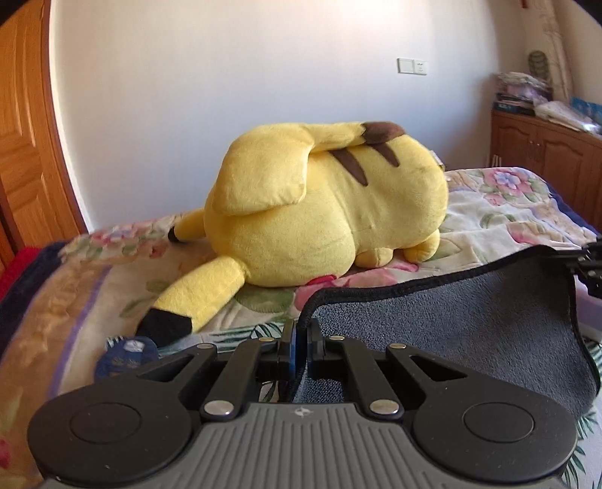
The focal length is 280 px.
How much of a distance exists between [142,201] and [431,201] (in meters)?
1.43

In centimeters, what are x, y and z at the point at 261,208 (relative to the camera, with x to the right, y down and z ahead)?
(-4.8, -6.0, 31.5)

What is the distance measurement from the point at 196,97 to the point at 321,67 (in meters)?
0.60

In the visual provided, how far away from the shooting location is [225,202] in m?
0.30

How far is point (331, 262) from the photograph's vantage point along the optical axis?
1.245 feet

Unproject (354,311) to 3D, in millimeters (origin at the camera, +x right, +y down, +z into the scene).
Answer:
(31, 30, 166)

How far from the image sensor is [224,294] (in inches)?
13.10

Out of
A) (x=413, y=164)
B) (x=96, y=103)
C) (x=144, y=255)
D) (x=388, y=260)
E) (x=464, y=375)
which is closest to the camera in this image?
(x=464, y=375)

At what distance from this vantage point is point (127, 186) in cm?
124.6

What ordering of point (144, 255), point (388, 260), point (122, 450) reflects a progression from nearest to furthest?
point (122, 450) < point (388, 260) < point (144, 255)

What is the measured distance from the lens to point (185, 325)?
294mm

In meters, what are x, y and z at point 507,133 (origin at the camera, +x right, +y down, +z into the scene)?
(1.180, -0.738, 1.175)

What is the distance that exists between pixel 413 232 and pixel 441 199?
0.07 metres

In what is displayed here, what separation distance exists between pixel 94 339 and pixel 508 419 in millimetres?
432

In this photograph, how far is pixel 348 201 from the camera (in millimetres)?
376

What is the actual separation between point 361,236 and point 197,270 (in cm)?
22.5

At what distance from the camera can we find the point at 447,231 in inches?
19.24

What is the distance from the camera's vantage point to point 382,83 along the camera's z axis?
115.4cm

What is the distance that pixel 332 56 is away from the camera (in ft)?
3.49

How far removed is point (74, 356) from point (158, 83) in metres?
1.28

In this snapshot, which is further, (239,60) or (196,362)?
(239,60)

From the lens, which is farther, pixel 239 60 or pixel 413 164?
pixel 239 60

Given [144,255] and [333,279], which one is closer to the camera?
[333,279]
